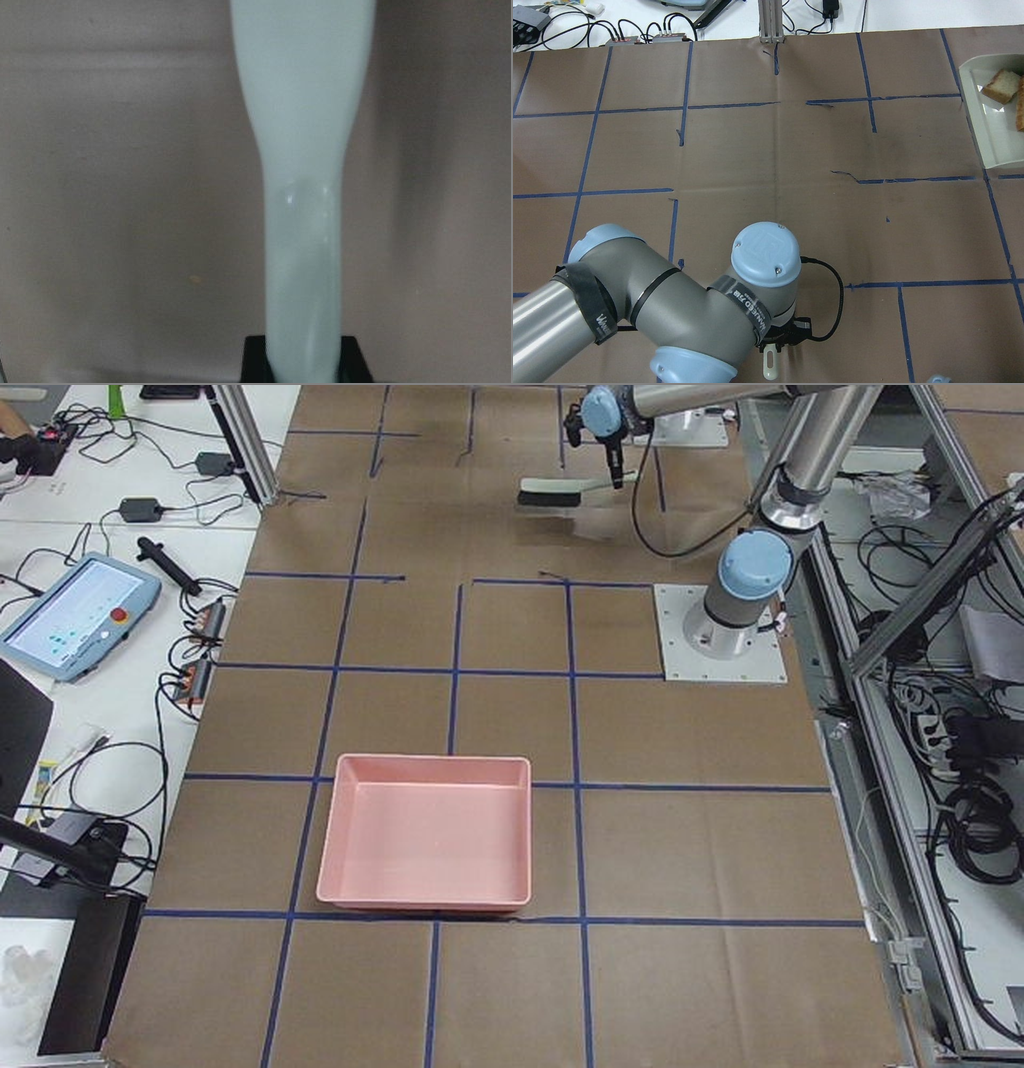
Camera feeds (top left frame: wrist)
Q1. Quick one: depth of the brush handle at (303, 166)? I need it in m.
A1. That's 0.13 m.

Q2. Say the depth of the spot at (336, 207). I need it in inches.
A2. Maybe 5 in.

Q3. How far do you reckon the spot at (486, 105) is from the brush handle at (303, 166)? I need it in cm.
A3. 14 cm or so.

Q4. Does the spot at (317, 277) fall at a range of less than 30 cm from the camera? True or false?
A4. True

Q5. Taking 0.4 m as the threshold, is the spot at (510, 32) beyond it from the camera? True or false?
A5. False

